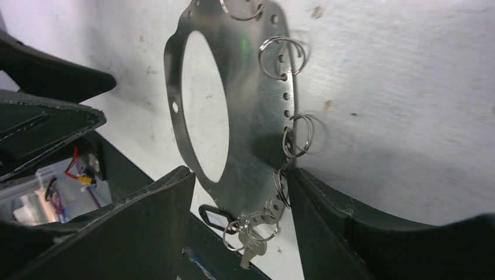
From the fingertips, the distance to the black tag seen at (214, 219) comes to 95 millimeters.
